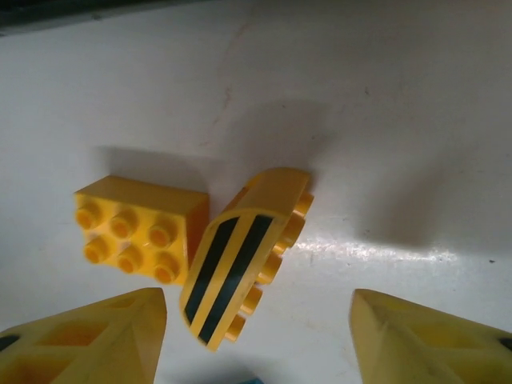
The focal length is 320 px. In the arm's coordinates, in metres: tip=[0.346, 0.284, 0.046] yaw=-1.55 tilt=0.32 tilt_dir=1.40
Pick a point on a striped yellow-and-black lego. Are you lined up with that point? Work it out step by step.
Striped yellow-and-black lego: at (236, 260)
Going straight down, the gripper lands at: (263, 293)
Offset right in the image ≈ -0.007 m
Offset up in the image ≈ 0.014 m
Image right, in the arm's axes = (cos(yaw), sin(yaw)) = (cos(-1.55), sin(-1.55)) = (0.021, -1.000)
Image up, in the arm's axes = (-sin(yaw), cos(yaw)) = (1.000, 0.021)
Move = offset right × image right + offset up × image up = -0.007 × (0.021, -1.000) + 0.014 × (1.000, 0.021) = (0.014, 0.007) m
Target = tip + move = (0.346, 0.284) + (0.014, 0.007) = (0.360, 0.291) m
Distance to move = √(0.014² + 0.007²) = 0.016 m
Lined up (within 0.02 m)? 0.016 < 0.02, so yes
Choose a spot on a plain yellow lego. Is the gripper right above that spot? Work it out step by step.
Plain yellow lego: at (140, 228)
Going straight down, the gripper lands at: (263, 293)
Offset right in the image ≈ -0.049 m
Offset up in the image ≈ 0.011 m
Image right, in the arm's axes = (cos(yaw), sin(yaw)) = (cos(-1.55), sin(-1.55)) = (0.021, -1.000)
Image up, in the arm's axes = (-sin(yaw), cos(yaw)) = (1.000, 0.021)
Move = offset right × image right + offset up × image up = -0.049 × (0.021, -1.000) + 0.011 × (1.000, 0.021) = (0.010, 0.049) m
Target = tip + move = (0.346, 0.284) + (0.010, 0.049) = (0.356, 0.333) m
Distance to move = √(0.010² + 0.049²) = 0.050 m
Lined up (within 0.02 m)? 0.050 ≥ 0.02, so no
